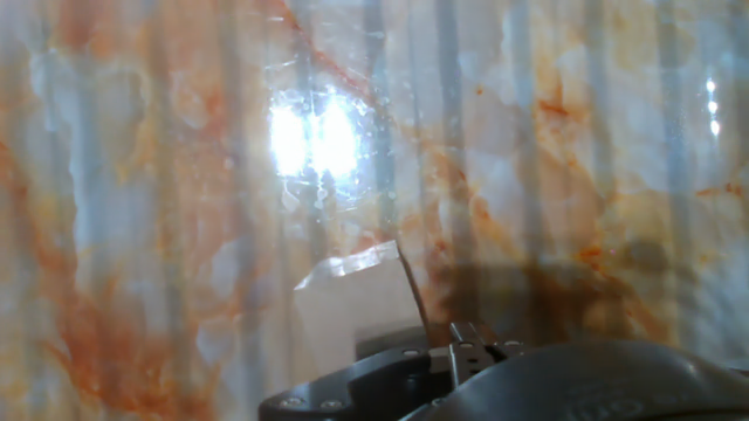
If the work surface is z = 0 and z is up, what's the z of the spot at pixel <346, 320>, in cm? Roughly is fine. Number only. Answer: 6
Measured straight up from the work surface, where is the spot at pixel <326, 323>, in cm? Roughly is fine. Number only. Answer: 6
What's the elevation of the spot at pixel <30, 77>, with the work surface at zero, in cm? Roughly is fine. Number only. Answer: 0
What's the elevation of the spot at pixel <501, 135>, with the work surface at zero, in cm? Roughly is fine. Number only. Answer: 0
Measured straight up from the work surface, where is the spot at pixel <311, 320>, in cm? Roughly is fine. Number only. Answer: 6
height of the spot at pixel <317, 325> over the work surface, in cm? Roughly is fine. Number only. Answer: 6
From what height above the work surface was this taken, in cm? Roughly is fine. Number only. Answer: 33
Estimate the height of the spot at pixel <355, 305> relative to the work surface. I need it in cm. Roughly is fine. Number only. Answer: 6
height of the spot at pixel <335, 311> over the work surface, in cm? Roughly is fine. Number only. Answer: 6
